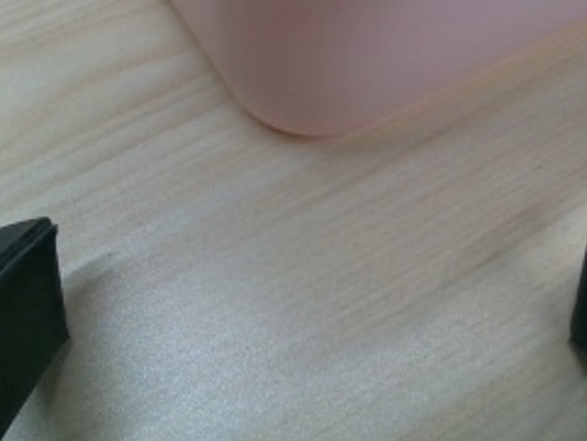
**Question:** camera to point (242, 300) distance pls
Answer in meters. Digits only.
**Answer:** 0.101

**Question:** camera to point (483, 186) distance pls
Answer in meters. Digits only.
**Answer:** 0.114

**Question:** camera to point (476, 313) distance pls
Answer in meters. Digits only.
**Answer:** 0.103

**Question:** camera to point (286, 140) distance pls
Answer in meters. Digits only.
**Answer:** 0.116

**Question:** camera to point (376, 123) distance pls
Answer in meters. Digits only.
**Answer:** 0.118

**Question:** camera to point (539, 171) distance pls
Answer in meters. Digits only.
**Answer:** 0.116

